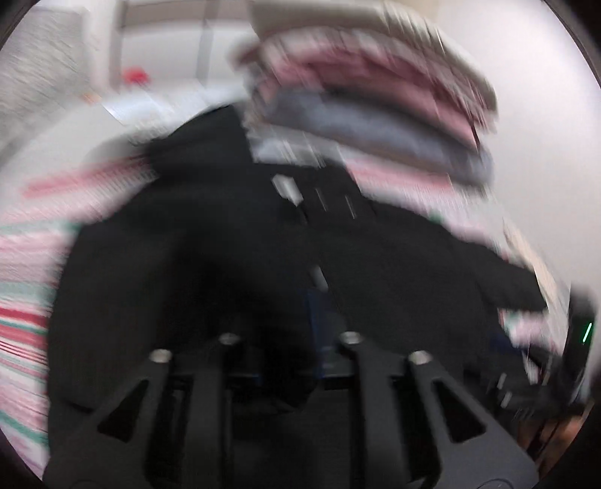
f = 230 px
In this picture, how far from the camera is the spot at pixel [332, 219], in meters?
The depth is 0.308 m.
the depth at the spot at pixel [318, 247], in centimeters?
The camera is 26.8 cm from the spot at pixel [318, 247].
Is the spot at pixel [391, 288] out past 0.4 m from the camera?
no
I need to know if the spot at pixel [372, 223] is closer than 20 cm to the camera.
no
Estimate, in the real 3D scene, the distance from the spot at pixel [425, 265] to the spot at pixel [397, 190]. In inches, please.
They're about 9.8 in apart.
